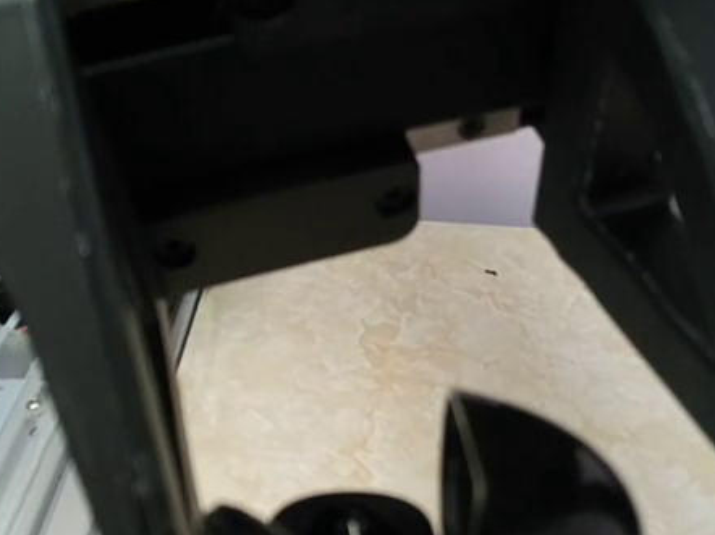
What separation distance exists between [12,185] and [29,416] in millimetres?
425

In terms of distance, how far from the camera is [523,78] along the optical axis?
139 millimetres

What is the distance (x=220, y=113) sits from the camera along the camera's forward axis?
0.127 meters

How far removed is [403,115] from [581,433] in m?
0.397

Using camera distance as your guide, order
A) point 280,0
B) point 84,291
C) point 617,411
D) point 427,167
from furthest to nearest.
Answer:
point 427,167 > point 617,411 > point 280,0 > point 84,291

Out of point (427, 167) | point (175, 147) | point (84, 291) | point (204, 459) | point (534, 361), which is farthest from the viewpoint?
point (427, 167)

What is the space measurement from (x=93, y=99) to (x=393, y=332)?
0.468 metres

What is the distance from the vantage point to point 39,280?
0.080 meters

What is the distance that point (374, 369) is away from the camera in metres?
0.537

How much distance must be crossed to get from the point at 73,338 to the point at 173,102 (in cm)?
5.5

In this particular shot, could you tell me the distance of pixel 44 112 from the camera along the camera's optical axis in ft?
0.282

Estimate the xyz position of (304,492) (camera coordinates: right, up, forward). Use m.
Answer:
(-0.028, -0.121, 0.435)

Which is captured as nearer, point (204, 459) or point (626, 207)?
point (626, 207)

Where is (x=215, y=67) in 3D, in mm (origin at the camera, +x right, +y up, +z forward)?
(-21, 30, 120)

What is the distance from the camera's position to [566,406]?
0.515 metres

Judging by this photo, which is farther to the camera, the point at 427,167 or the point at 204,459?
the point at 427,167

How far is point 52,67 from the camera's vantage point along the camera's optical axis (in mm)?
88

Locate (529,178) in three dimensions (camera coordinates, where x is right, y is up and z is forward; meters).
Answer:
(0.163, 0.084, 0.770)

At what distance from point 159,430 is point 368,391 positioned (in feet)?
1.450

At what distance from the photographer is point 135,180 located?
5.19 inches

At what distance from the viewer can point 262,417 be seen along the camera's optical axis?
488 millimetres

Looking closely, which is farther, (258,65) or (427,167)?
(427,167)

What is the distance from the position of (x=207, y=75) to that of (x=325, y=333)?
457mm
